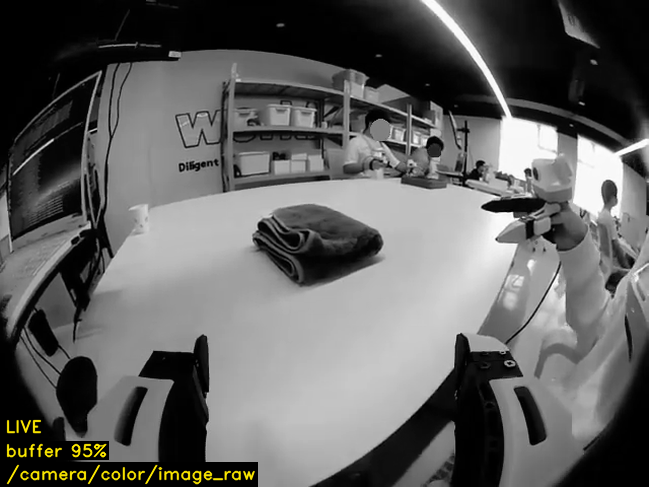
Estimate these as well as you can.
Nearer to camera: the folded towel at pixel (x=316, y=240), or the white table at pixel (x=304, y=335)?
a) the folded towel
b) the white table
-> b
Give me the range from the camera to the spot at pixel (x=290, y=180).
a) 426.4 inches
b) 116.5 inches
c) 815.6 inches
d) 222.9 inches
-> b
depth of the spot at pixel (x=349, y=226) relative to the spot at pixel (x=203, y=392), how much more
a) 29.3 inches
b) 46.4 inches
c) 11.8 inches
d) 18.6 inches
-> c
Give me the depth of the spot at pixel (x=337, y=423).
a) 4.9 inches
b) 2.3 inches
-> a
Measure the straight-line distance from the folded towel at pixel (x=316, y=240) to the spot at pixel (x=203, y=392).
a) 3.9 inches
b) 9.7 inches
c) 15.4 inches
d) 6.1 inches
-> b
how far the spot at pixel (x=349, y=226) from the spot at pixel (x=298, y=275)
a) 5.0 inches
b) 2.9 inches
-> a
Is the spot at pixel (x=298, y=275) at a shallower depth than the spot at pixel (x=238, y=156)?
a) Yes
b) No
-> a
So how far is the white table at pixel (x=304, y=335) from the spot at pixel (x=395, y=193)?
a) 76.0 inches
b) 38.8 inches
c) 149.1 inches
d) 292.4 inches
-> b
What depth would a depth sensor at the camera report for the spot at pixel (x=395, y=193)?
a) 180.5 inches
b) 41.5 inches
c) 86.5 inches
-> b
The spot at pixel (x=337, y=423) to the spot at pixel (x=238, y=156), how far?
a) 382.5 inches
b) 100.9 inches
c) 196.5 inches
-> b
